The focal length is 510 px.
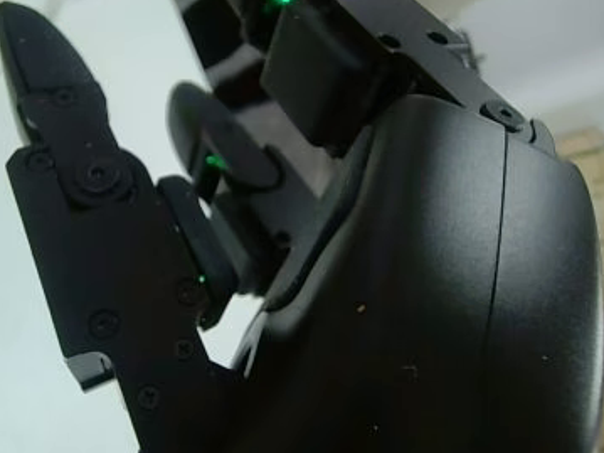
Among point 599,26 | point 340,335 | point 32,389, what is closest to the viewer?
point 340,335

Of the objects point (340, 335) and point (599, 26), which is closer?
point (340, 335)

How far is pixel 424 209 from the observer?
0.066 metres

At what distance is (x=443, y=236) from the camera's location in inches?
2.56

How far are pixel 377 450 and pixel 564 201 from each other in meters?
0.045

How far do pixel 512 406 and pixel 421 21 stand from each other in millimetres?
72

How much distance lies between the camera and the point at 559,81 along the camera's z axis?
2.938 m

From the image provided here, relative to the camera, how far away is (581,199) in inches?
3.05

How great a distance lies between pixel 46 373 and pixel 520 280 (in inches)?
10.91

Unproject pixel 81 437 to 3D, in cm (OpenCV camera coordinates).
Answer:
(-12.8, 12.2, 28.3)

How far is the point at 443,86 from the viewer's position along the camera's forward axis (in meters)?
0.088

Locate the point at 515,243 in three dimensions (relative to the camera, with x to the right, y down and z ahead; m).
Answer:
(0.027, 0.002, 0.068)

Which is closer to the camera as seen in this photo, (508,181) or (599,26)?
(508,181)

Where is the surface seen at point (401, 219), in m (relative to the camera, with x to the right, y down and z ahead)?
(0.012, -0.001, 0.065)

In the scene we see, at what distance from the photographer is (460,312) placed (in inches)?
2.41

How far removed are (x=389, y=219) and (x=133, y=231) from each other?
0.038m

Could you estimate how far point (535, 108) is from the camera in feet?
9.804

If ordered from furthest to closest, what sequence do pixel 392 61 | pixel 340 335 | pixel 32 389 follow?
pixel 32 389
pixel 392 61
pixel 340 335

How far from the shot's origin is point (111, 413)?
0.305 metres

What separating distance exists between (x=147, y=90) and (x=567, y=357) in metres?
0.399

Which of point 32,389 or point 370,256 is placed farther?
point 32,389

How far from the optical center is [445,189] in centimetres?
6.9
